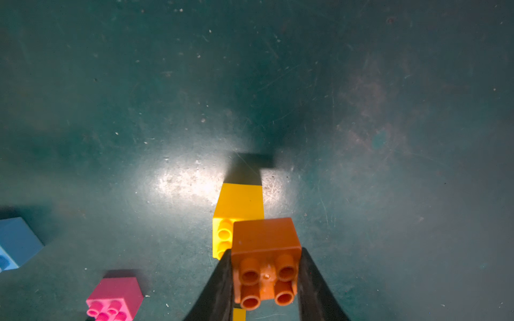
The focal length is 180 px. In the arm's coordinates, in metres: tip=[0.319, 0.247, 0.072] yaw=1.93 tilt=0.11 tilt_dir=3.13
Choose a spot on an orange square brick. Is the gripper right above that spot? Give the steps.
Orange square brick: at (266, 248)
Where the gripper would land: (260, 261)
Gap right in the image ~ 0.002 m
Gap up in the image ~ 0.023 m
Image right, in the arm's axes = (cos(yaw), sin(yaw)) = (cos(1.93), sin(1.93)) = (-0.352, 0.936)
Image up, in the arm's axes = (-sin(yaw), cos(yaw)) = (-0.936, -0.352)
Move = gap right * image right + gap up * image up = 0.002 * (-0.352, 0.936) + 0.023 * (-0.936, -0.352) = (-0.022, -0.006) m
New position = tip + move = (0.319, 0.247) + (-0.022, -0.006) = (0.297, 0.241) m
Distance to move = sqrt((-0.022)**2 + (-0.006)**2) = 0.023 m
Lined up (within 0.02 m)? 0.023 >= 0.02, so no
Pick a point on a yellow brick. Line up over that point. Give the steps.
Yellow brick: at (240, 205)
Where the gripper would land: (260, 261)
Gap right in the image ~ -0.013 m
Gap up in the image ~ 0.009 m
Image right, in the arm's axes = (cos(yaw), sin(yaw)) = (cos(1.93), sin(1.93)) = (-0.352, 0.936)
Image up, in the arm's axes = (-sin(yaw), cos(yaw)) = (-0.936, -0.352)
Move = gap right * image right + gap up * image up = -0.013 * (-0.352, 0.936) + 0.009 * (-0.936, -0.352) = (-0.004, -0.015) m
New position = tip + move = (0.319, 0.247) + (-0.004, -0.015) = (0.315, 0.232) m
Distance to move = sqrt((-0.004)**2 + (-0.015)**2) = 0.016 m
Lined up already (within 0.02 m)? 0.016 < 0.02, so yes
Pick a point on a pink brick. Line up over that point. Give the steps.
Pink brick: at (115, 301)
Where the gripper would land: (260, 261)
Gap right in the image ~ -0.130 m
Gap up in the image ~ -0.089 m
Image right, in the arm's axes = (cos(yaw), sin(yaw)) = (cos(1.93), sin(1.93)) = (-0.352, 0.936)
Image up, in the arm's axes = (-sin(yaw), cos(yaw)) = (-0.936, -0.352)
Move = gap right * image right + gap up * image up = -0.130 * (-0.352, 0.936) + (-0.089) * (-0.936, -0.352) = (0.129, -0.090) m
New position = tip + move = (0.319, 0.247) + (0.129, -0.090) = (0.448, 0.157) m
Distance to move = sqrt(0.129**2 + (-0.090)**2) = 0.157 m
Lined up already (within 0.02 m)? 0.157 >= 0.02, so no
